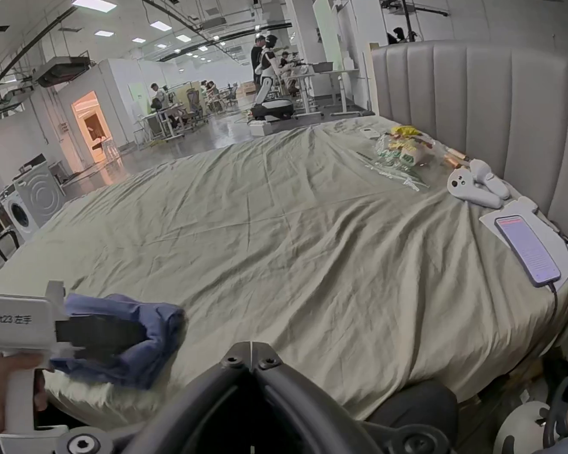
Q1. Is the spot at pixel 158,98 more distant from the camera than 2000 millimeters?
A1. Yep.

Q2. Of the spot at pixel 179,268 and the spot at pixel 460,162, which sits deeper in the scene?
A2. My answer is the spot at pixel 460,162.

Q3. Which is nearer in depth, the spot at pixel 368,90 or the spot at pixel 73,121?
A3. The spot at pixel 368,90 is the nearer one.

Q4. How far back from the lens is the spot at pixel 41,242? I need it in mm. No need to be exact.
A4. It's 689 millimeters away.

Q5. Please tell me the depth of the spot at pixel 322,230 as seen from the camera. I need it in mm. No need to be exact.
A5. 439 millimeters.

